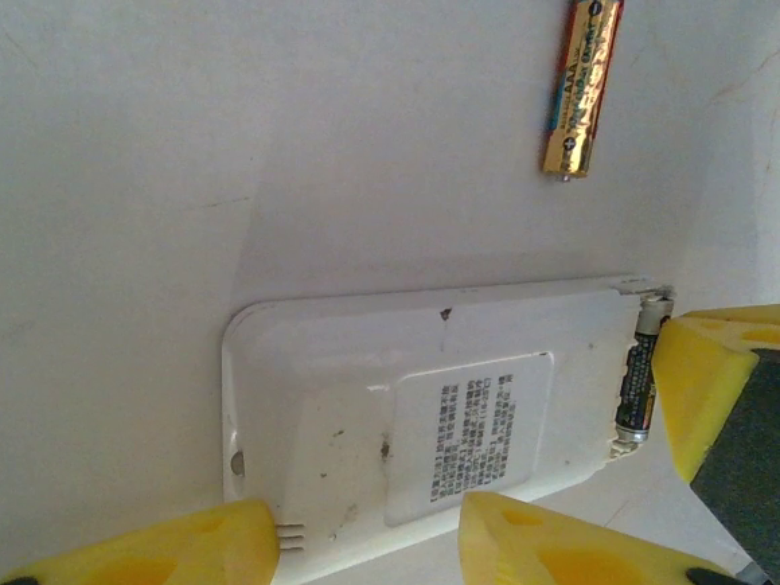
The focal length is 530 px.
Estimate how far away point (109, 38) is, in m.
0.073
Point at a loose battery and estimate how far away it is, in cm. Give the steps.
Position in the image: (581, 88)
Endpoints: (556, 82), (605, 93)
Apparent size = sqrt((605 - 556)^2 + (93 - 82)^2) = 50 px
True size: about 1.0 cm
Depth = focal length * true size / apparent size = 530 * 1.0 / 50 = 10.6 cm
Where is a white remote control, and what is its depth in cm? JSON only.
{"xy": [390, 405], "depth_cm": 9.2}
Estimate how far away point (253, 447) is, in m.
0.085
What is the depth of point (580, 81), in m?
0.112
